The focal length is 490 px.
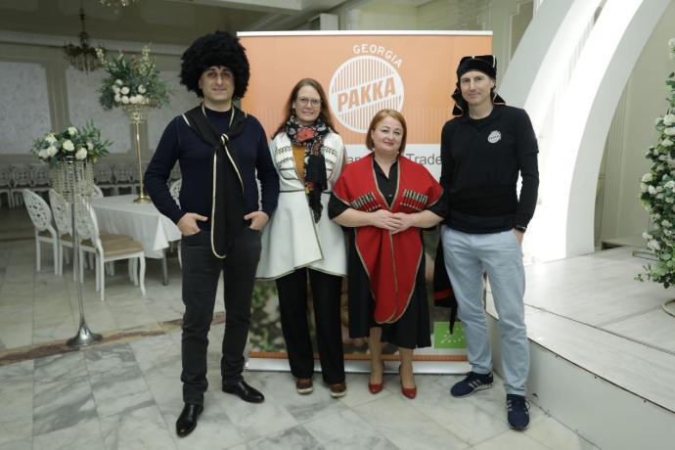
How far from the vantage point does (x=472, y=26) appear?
6.66 meters

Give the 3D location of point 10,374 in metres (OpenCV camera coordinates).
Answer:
(-1.85, 0.84, 2.75)

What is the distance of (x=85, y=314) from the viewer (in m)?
3.80

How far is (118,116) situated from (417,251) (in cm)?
1034

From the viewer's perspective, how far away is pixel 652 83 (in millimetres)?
4848

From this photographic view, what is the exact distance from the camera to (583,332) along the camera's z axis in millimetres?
2521

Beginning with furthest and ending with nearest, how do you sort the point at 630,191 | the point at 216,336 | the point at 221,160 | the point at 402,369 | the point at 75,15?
the point at 75,15
the point at 630,191
the point at 216,336
the point at 402,369
the point at 221,160

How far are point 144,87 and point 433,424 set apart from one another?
442 cm

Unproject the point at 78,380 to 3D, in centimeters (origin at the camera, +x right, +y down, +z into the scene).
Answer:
(-141, 85, 267)

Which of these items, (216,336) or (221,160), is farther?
(216,336)

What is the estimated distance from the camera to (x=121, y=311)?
12.7ft

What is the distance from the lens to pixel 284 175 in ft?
7.54

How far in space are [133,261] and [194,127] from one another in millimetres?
3019

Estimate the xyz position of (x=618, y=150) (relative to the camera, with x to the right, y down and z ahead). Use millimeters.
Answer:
(2991, -796, 5191)

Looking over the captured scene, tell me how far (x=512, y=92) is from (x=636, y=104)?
2336 millimetres

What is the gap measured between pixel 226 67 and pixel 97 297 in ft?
9.85

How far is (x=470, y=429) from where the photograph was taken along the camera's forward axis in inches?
84.7

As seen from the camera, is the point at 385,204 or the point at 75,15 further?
the point at 75,15

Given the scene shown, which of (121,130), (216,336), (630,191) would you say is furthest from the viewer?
(121,130)

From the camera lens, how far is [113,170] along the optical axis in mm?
10094

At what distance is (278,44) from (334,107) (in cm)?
43

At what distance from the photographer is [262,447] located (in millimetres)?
2043
